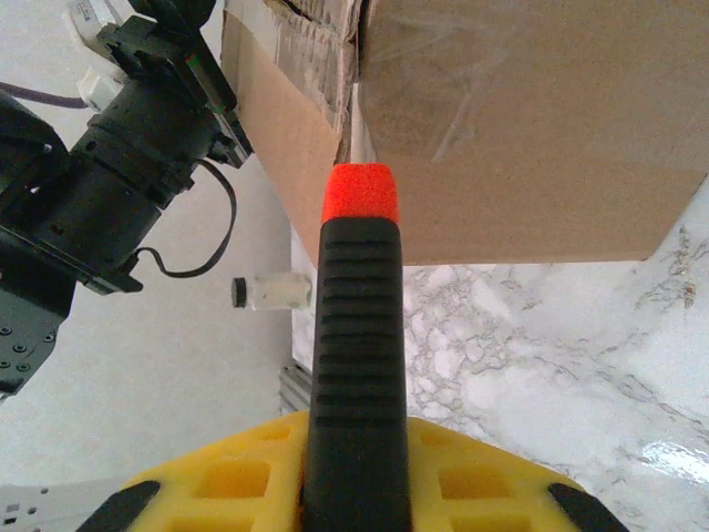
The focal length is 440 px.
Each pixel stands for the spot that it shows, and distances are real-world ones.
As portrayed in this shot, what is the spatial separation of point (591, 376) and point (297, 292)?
444 millimetres

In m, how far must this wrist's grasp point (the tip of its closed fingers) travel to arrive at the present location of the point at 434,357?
0.273

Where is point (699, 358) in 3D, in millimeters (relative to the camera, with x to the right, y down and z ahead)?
(146, 38, 182)

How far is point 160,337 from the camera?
0.694 meters

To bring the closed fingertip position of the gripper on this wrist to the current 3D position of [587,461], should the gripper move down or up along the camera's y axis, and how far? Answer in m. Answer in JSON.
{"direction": "down", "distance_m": 0.067}

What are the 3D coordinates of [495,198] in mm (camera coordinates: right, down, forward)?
(48, -24, 147)

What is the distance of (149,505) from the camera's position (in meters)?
0.060

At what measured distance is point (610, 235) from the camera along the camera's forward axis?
0.596 feet

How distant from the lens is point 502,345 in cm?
28.6

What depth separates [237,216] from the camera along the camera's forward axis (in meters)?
0.743

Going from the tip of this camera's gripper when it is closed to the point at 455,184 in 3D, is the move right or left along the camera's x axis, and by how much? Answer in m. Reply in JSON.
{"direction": "right", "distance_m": 0.031}

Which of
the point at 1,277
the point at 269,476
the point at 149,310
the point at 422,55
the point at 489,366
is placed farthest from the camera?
the point at 149,310

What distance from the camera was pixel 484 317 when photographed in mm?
301

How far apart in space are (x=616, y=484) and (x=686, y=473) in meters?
0.037

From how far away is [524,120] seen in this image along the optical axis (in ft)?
0.429

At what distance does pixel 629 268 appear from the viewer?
0.208 metres

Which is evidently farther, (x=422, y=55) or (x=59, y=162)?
(x=59, y=162)

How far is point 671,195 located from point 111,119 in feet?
0.887

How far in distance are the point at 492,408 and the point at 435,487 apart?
0.253 metres

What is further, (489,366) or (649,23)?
(489,366)

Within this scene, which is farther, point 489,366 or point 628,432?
point 489,366

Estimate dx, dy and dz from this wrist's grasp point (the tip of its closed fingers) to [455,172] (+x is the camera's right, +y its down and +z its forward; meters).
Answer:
(0.031, -0.066, 0.041)

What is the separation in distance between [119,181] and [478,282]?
232mm

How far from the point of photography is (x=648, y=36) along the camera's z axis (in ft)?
0.423

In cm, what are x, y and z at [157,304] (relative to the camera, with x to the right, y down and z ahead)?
(-31.2, 5.5, 69.1)

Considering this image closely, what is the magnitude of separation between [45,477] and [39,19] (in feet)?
2.172

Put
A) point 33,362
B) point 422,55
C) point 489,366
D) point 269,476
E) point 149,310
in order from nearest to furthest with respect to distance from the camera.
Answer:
point 269,476 < point 422,55 < point 33,362 < point 489,366 < point 149,310
